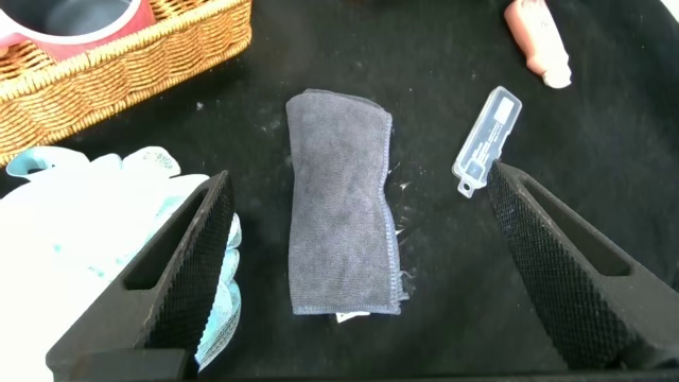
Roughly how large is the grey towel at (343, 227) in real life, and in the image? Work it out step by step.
Physical size ~ 17.3 cm
Edge pixels: (334, 93), (350, 312)
Size in the image = sqrt((350 - 334)**2 + (312 - 93)**2) = 220 px
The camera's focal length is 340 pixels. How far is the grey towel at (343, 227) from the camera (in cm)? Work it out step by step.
Depth = focal length * physical size / size in the image = 340 * 17.3 / 220 = 26.7 cm
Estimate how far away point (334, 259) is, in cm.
26.0
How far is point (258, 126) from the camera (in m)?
0.299
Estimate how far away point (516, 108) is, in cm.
37.9
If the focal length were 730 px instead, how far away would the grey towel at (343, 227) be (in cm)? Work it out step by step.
Depth = focal length * physical size / size in the image = 730 * 17.3 / 220 = 57.4 cm
